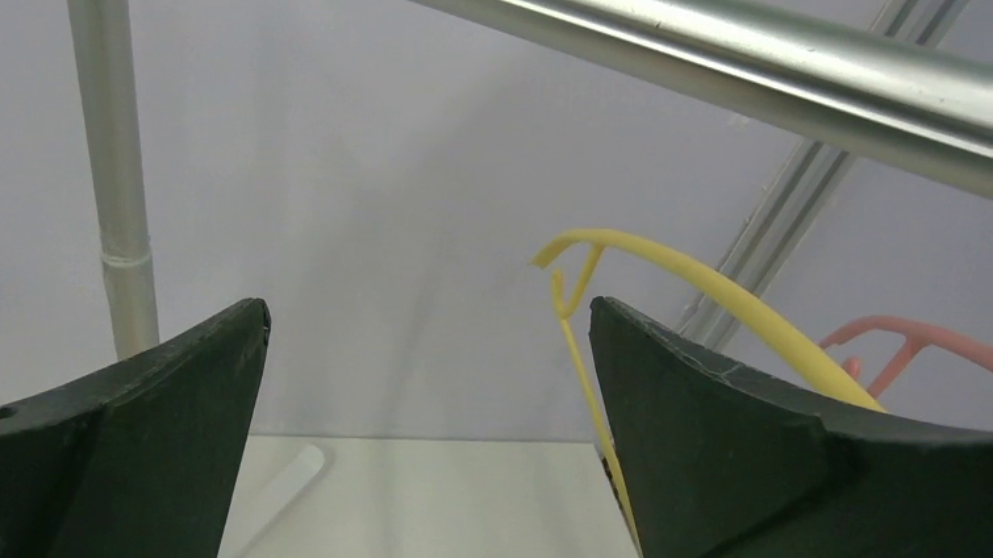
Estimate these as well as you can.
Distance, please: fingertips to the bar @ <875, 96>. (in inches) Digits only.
4.1
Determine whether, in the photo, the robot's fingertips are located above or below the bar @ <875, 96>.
below
